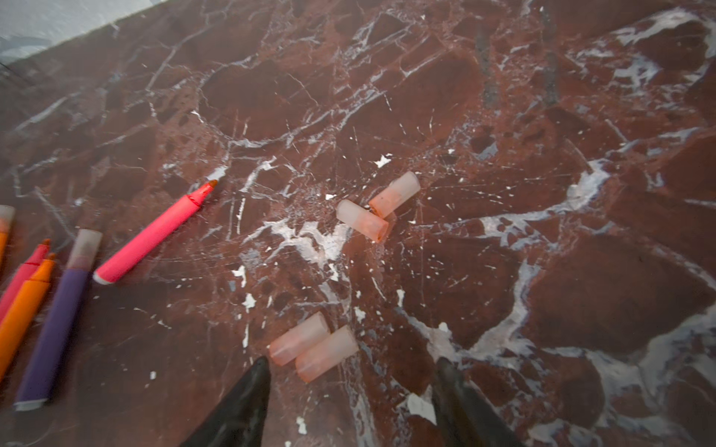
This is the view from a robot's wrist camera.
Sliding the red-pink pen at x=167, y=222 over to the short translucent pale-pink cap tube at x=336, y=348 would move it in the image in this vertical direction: down.
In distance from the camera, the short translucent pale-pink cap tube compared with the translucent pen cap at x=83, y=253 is closer.
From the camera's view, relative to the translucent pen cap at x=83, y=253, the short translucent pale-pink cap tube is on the right.
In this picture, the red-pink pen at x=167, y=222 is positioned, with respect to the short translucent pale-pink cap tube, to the left.
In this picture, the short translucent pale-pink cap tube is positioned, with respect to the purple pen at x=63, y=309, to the right.
